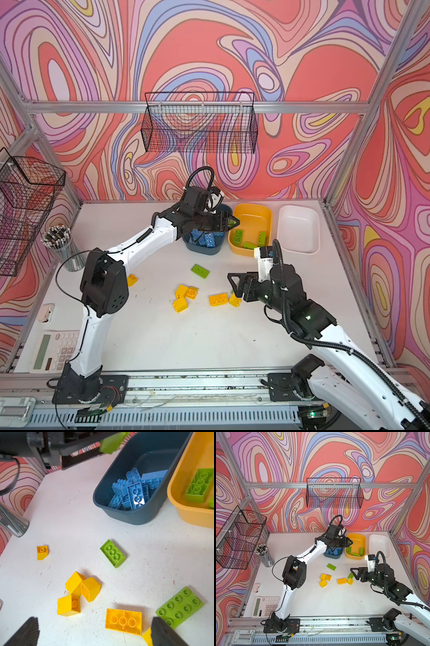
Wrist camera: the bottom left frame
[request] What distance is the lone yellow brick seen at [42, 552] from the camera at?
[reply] The depth is 459 mm.
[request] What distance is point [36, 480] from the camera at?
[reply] The depth is 806 mm.
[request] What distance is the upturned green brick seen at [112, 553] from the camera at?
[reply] The depth is 348 mm.
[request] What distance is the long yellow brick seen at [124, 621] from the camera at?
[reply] The depth is 259 mm.
